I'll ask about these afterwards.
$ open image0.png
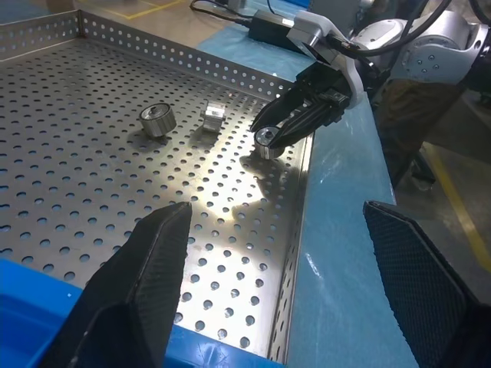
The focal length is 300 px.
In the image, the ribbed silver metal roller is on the left.
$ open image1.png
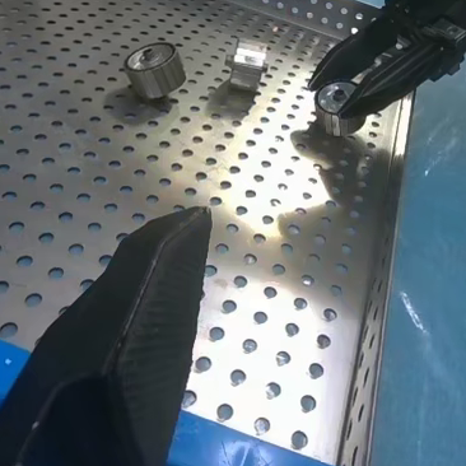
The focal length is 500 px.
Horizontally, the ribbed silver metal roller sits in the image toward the left.
